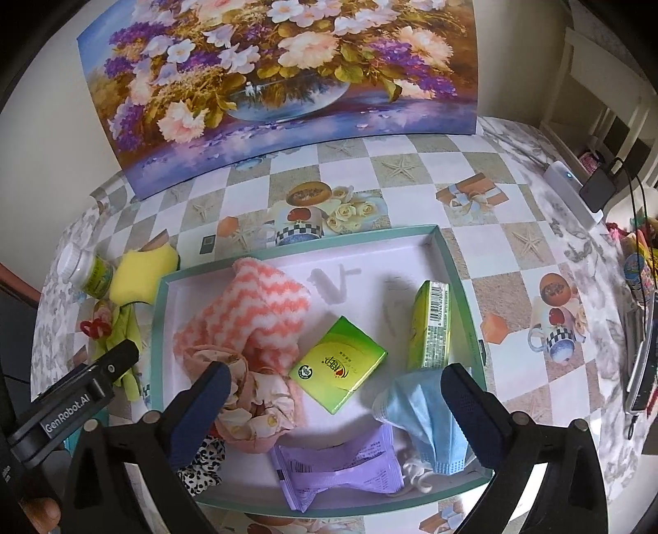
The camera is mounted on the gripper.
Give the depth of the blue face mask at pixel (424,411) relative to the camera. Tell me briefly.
Somewhere near 0.142 m.
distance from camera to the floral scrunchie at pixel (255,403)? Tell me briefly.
Around 0.157 m.
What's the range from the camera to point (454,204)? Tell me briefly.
0.254 m.
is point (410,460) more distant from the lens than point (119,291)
no
